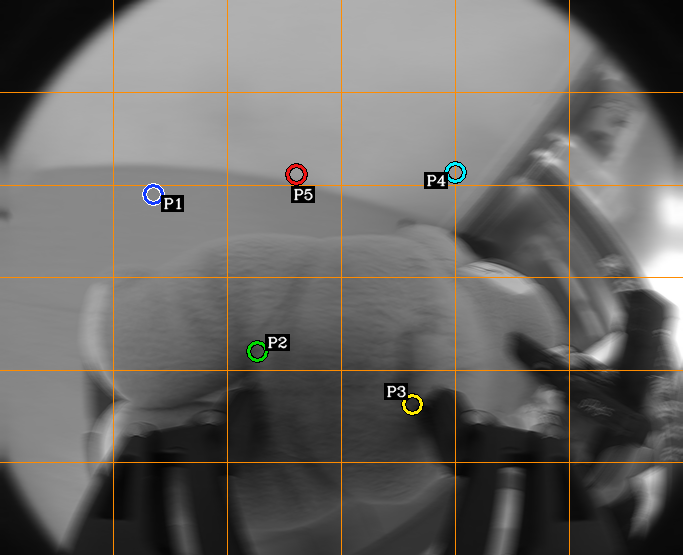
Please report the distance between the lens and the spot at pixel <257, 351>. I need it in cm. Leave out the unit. 9.6
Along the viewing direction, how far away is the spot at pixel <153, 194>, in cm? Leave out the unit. 38.4
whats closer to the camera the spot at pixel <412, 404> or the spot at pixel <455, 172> spot at pixel <412, 404>
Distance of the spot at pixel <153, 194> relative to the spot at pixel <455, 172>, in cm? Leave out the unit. 77.8
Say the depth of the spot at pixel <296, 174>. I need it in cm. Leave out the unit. 58.6
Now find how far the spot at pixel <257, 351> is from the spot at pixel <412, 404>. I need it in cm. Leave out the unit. 6.2
